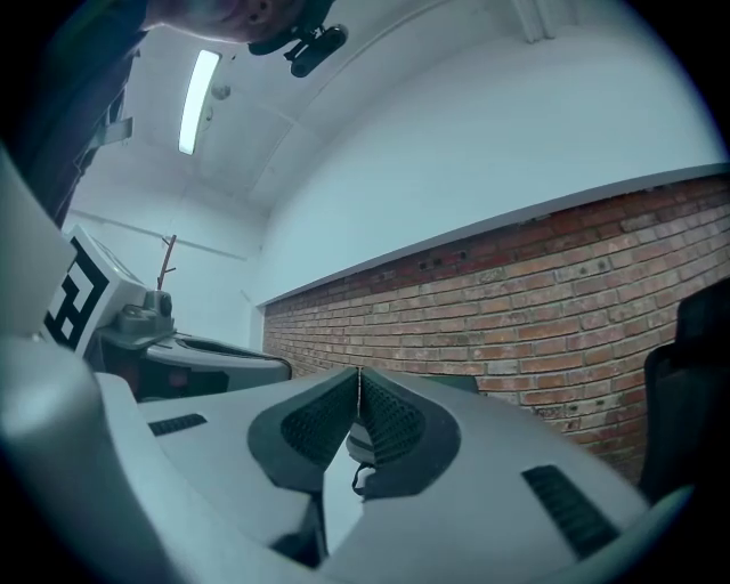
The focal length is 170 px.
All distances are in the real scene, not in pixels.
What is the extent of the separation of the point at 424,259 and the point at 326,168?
140.2cm

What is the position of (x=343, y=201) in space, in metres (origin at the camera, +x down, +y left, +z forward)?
(-0.613, 0.127, 1.161)

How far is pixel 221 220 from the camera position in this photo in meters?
2.11

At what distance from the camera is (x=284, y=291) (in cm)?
156.3

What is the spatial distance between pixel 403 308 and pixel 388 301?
0.10 metres

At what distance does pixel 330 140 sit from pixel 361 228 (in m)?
1.53

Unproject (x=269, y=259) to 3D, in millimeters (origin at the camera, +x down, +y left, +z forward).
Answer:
(-364, 1208, 2113)

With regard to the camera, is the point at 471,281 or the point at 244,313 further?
the point at 244,313

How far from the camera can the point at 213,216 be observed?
2.02 m

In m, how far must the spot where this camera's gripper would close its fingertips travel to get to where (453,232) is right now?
0.69

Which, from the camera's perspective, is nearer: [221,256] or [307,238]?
[307,238]

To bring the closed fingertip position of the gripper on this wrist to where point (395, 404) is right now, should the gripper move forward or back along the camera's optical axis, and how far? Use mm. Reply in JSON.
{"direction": "back", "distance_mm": 29}

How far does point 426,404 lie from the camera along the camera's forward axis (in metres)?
0.06

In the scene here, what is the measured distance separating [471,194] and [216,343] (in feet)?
2.76

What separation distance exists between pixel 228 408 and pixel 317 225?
4.766ft

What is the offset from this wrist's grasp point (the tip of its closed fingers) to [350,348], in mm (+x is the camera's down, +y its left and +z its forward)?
(330, 62, 942)

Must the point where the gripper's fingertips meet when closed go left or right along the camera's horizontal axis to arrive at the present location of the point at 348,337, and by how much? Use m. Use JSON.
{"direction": "left", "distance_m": 0.078}

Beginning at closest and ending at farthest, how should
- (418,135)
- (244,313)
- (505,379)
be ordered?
(505,379), (418,135), (244,313)

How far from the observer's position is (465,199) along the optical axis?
1.933 feet

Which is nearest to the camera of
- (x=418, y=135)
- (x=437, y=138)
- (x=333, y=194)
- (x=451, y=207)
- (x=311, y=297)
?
(x=451, y=207)

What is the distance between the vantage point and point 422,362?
0.73 metres

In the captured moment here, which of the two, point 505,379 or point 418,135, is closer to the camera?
point 505,379

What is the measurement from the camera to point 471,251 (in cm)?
67.2

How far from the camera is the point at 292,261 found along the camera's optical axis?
1.57 m

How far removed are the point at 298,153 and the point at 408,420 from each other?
2.53 metres

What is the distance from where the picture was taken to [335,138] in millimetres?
1580

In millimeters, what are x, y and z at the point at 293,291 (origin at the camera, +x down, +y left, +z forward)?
(37, 603, 1478)
